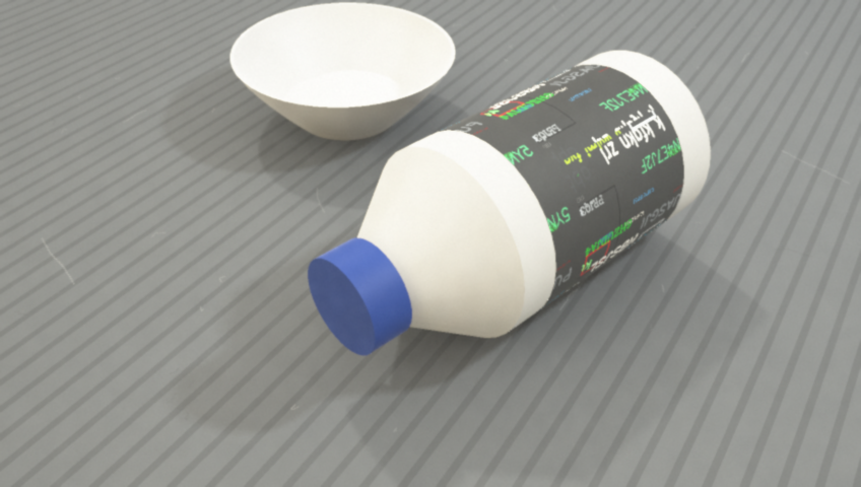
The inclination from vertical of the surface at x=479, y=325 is 20°.
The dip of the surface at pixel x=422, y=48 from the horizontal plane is 53°.
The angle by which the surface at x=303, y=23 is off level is 56°.
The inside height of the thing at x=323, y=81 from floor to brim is 2.4 centimeters.
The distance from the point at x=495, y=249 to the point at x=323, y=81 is 18.0 centimeters.
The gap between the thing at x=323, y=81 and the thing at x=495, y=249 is 4.3 centimeters.
